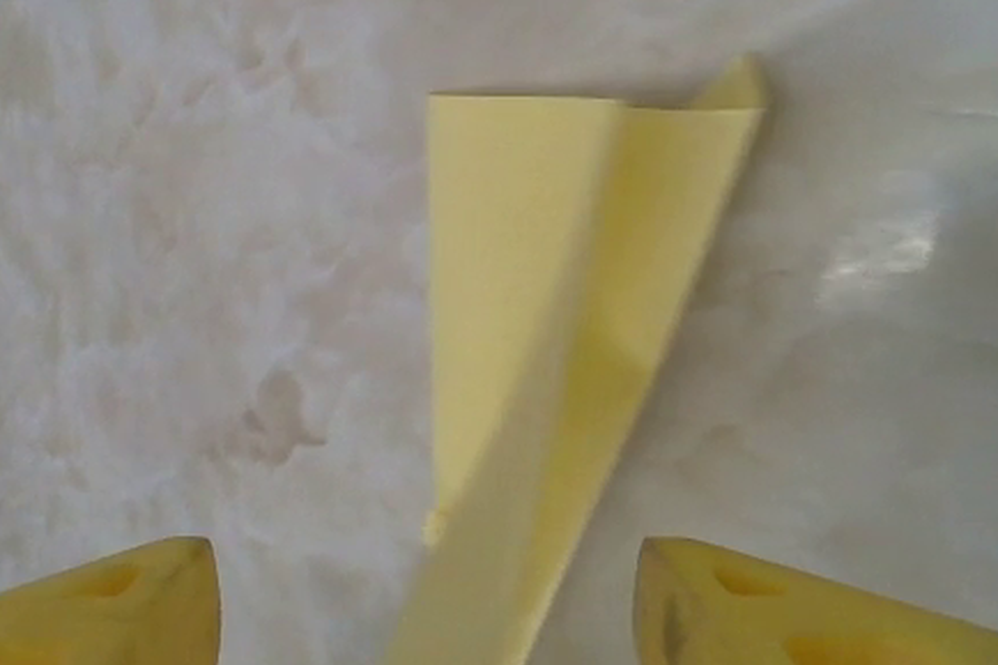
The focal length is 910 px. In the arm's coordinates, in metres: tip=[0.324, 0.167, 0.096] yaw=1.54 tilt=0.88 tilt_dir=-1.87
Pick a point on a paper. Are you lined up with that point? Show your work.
Paper: at (576, 208)
Where the gripper would land if lowered vertically: (822, 373)
Offset right in the image ≈ -0.047 m
Offset up in the image ≈ 0.022 m
Image right, in the arm's axes = (cos(yaw), sin(yaw)) = (cos(1.54), sin(1.54)) = (0.031, 1.000)
Image up, in the arm's axes = (-sin(yaw), cos(yaw)) = (-1.000, 0.031)
Move = offset right · image right + offset up · image up = -0.047 · (0.031, 1.000) + 0.022 · (-1.000, 0.031) = (-0.023, -0.046) m
Goal = tip + move = (0.324, 0.167) + (-0.023, -0.046) = (0.301, 0.121) m
Distance to move = √((-0.023)² + (-0.046)²) = 0.051 m
Lined up (within 0.02 m)? 0.051 ≥ 0.02, so no
